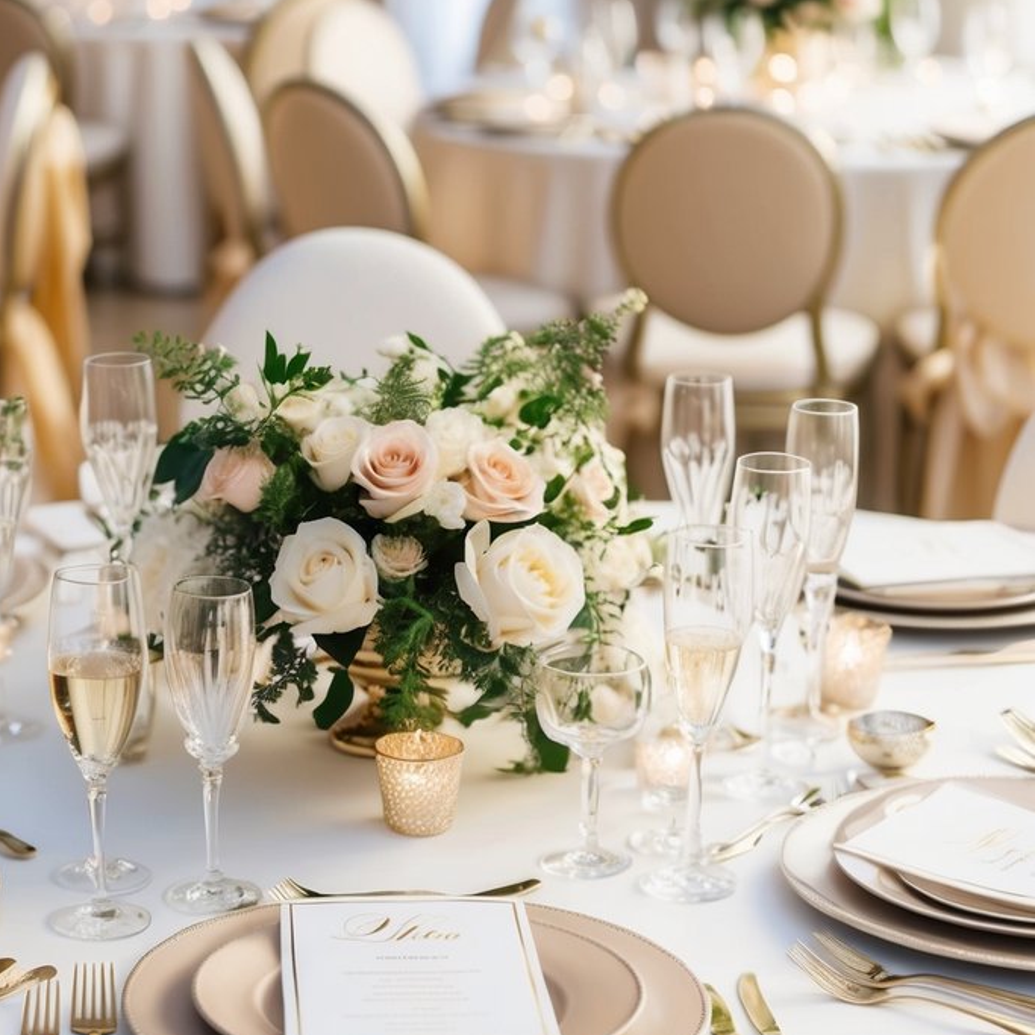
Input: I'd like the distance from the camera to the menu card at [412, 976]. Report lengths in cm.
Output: About 178 cm.
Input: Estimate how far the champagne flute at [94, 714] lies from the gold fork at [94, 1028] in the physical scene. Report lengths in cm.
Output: About 18 cm.
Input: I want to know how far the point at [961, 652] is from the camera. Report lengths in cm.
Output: About 238 cm.
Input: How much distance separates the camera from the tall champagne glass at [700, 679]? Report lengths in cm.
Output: About 190 cm.
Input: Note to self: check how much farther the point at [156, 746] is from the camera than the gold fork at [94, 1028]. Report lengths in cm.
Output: About 43 cm.
